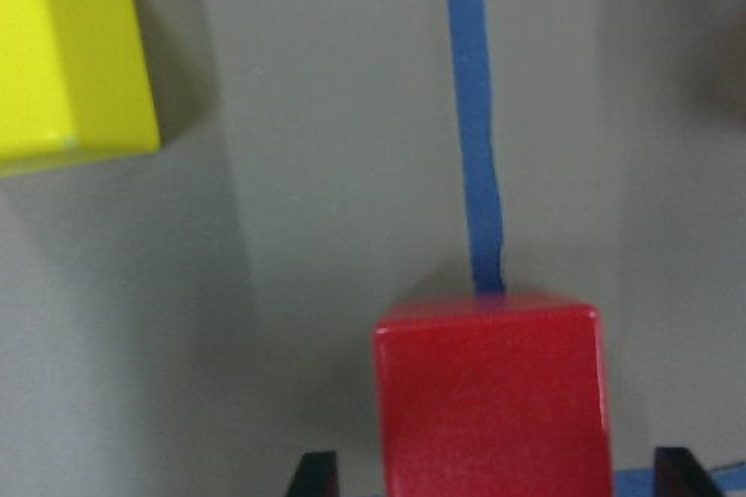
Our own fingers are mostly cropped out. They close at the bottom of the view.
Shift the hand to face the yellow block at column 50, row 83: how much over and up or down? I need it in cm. 9 centimetres left, 9 centimetres up
